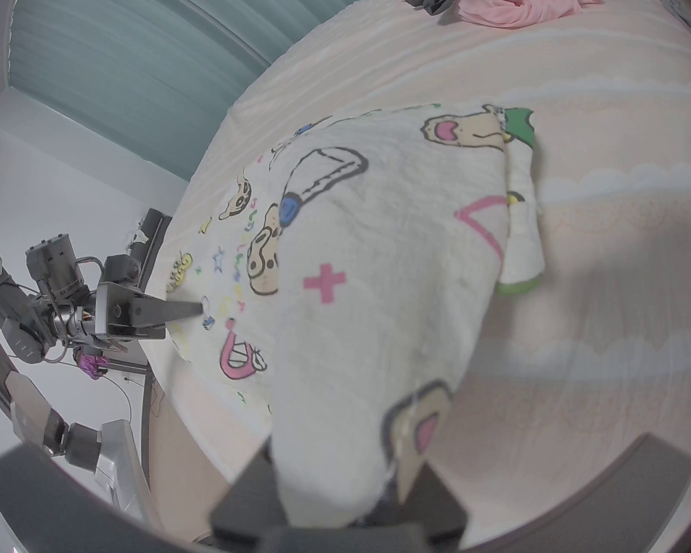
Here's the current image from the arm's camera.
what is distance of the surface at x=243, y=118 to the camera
Maybe 587 mm.
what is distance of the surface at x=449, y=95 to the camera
Maybe 130 mm.
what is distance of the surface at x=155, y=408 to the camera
Maybe 1587 mm.
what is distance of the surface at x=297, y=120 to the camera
Maybe 279 mm.
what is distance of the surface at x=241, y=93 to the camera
Maybe 1156 mm.
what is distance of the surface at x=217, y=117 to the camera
Maybe 1317 mm.
